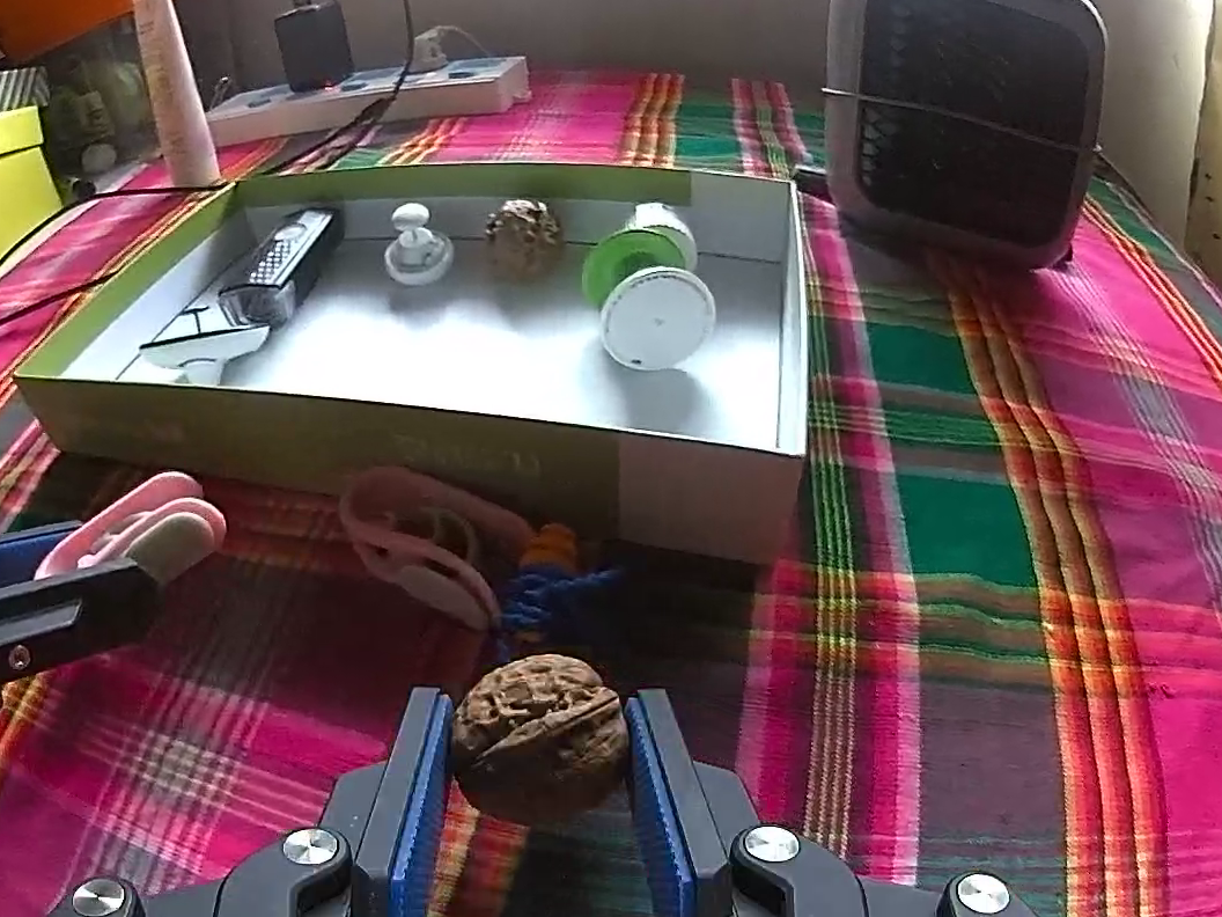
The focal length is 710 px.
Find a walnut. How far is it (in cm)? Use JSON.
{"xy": [538, 734], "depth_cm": 10.7}
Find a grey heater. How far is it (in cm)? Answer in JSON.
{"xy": [963, 65], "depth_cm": 18.6}
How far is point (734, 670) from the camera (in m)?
0.142
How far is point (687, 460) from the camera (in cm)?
13.9
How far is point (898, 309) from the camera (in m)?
0.224
